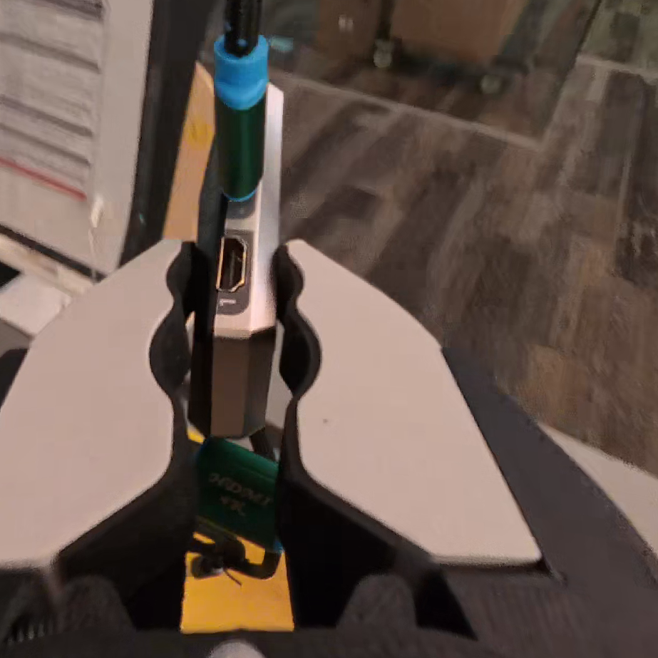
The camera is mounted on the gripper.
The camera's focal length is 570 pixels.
Question: Of the point at (640, 291) and the point at (270, 632), which one is farther from the camera?
Answer: The point at (640, 291) is farther.

Question: Is the point at (164, 255) less than 7 centimeters out from the lens? Yes or no?
Answer: No

Question: I want to know how far the point at (656, 222) is from the camera. Measure in cm.
Answer: Depth: 236 centimeters.

Question: What's the camera's distance to the point at (542, 251)? Measure in cm.
Answer: Approximately 213 centimeters.

Question: Verify: the point at (315, 333) has smaller depth from the camera than the point at (477, 103). Yes or no?
Answer: Yes

